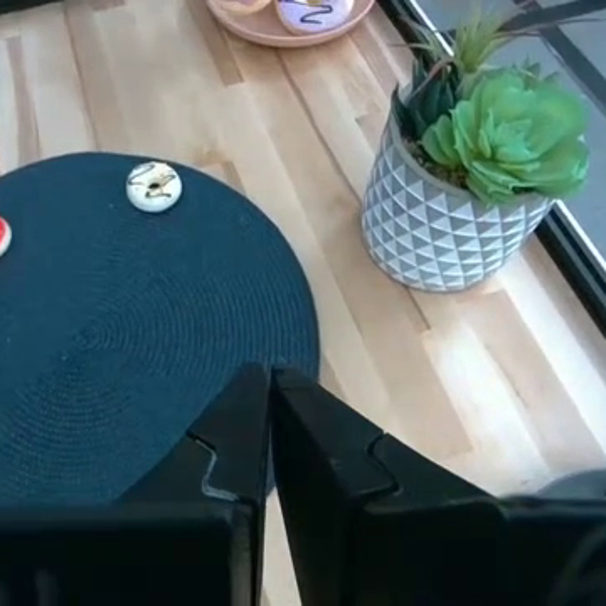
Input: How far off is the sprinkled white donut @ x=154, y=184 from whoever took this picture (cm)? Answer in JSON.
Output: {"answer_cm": 49.3}
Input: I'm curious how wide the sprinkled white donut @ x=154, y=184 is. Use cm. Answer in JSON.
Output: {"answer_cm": 4.9}
